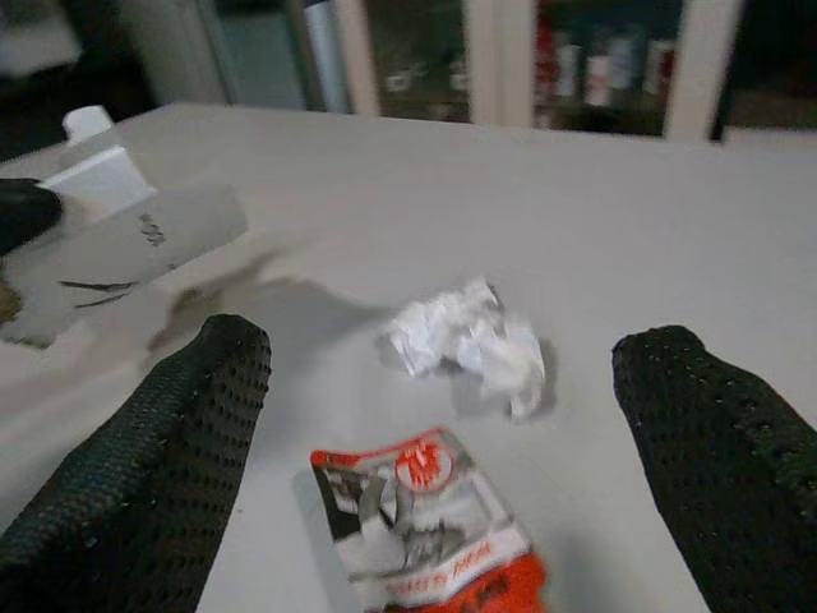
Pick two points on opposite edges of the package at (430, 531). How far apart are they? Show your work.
True size ≈ 6.5 cm
Edges: (337, 549), (512, 516)
Apparent size = √((512 − 337)² + (549 − 516)²) = 178 px
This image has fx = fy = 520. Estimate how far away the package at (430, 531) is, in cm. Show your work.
Distance from the camera = focal length × true size / apparent size = 520 × 6.5 / 178 = 19.0 cm
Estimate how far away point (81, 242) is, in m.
0.228
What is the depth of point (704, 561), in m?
0.072
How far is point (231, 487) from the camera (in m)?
0.081
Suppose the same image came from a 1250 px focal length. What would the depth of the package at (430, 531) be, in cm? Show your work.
Distance from the camera = focal length × true size / apparent size = 1250 × 6.5 / 178 = 45.6 cm
